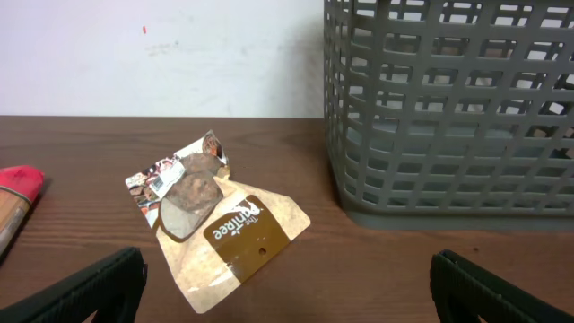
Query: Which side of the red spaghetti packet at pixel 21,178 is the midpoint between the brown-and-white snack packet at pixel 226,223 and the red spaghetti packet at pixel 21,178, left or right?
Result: Right.
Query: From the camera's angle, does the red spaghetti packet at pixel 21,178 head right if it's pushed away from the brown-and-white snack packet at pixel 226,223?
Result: No.
